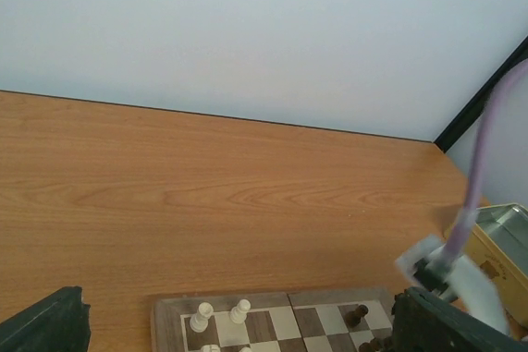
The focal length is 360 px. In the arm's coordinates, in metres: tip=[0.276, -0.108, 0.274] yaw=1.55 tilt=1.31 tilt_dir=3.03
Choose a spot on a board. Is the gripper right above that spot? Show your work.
Board: at (300, 339)
Where the gripper would land: below the picture
Error right in the picture: about 0.142 m
Error up in the picture: about 0.120 m
Picture right, in the arm's axes = (cos(yaw), sin(yaw)) = (cos(1.55), sin(1.55)) = (0.021, 1.000)
Picture up, in the arm's axes = (-sin(yaw), cos(yaw)) = (-1.000, 0.021)
Move = error right * picture right + error up * picture up = 0.142 * (0.021, 1.000) + 0.120 * (-1.000, 0.021) = (-0.117, 0.145) m
New position = tip + move = (0.276, -0.108) + (-0.117, 0.145) = (0.159, 0.037) m
Distance to move = sqrt((-0.117)^2 + 0.145^2) = 0.186 m
Lined up (within 0.02 m)? 0.186 >= 0.02, so no
